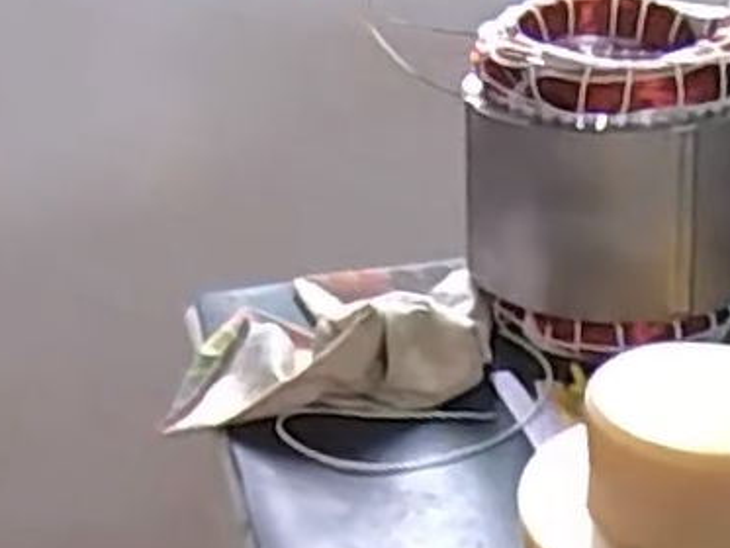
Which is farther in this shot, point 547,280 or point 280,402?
point 547,280

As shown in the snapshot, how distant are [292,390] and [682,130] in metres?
0.223

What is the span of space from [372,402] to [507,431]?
67 mm

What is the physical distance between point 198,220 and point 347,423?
0.516 metres

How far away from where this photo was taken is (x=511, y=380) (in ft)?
2.242

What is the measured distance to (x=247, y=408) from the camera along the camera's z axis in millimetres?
657

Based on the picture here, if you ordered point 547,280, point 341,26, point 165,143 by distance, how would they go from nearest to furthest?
point 547,280 → point 341,26 → point 165,143

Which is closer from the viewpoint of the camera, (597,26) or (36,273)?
(597,26)

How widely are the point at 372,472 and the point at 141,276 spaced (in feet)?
1.923

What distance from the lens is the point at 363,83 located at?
1053 millimetres

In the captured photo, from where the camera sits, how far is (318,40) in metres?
1.078

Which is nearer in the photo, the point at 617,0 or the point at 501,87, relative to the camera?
the point at 501,87

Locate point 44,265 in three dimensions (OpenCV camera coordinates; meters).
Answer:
(-0.302, -0.008, 1.227)

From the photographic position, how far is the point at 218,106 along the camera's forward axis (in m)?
1.146

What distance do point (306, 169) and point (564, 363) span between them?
0.440 metres

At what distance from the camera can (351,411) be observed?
2.167 feet

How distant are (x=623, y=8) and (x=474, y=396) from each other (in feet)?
0.792

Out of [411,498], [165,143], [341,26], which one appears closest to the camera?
[411,498]

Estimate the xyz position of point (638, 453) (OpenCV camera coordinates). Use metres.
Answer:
(0.082, 0.053, 0.412)

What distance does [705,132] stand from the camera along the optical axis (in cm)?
64.1

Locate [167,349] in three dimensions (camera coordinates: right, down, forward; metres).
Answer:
(-0.176, 0.066, 1.170)

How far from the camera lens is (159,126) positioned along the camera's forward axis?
1.171 metres

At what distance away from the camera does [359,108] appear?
3.474 feet
